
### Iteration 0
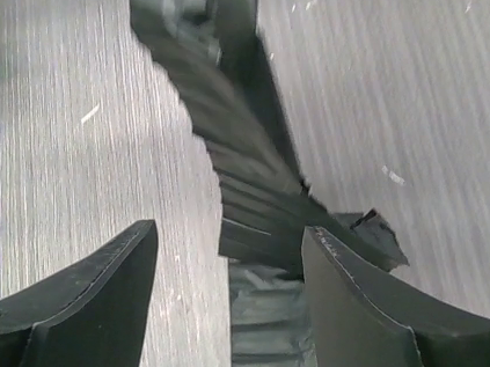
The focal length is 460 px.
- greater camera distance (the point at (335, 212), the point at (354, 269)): point at (335, 212)

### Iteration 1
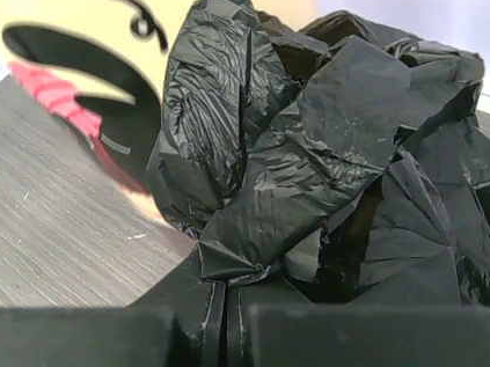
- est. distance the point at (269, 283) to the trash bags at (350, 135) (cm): 4
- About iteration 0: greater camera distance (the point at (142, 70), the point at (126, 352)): point at (142, 70)

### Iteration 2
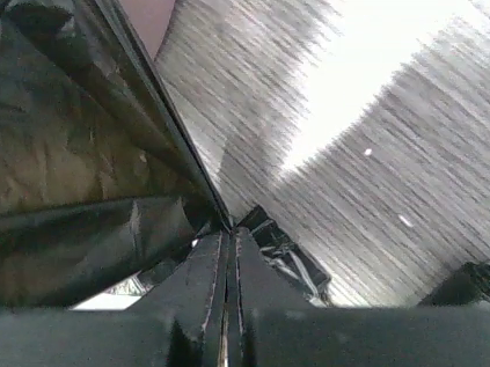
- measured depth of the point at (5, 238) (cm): 12
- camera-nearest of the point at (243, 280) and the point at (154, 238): point at (243, 280)
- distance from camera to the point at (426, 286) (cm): 13

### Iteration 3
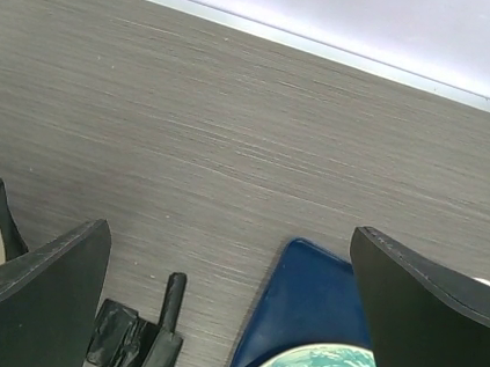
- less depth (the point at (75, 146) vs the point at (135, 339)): point at (135, 339)
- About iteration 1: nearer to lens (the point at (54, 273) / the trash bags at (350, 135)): trash bags at (350, 135)
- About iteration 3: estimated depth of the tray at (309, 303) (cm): 46
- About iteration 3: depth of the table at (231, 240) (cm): 47
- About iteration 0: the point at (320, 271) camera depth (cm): 12
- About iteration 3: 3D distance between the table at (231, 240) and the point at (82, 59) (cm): 28
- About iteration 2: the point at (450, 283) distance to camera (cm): 12
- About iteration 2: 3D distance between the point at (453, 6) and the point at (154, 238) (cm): 10
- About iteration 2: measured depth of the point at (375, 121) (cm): 12
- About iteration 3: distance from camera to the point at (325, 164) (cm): 52
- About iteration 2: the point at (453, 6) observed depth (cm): 10
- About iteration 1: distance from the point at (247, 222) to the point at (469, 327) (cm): 6
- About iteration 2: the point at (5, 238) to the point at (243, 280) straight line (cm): 7
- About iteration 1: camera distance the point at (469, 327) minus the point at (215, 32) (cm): -8
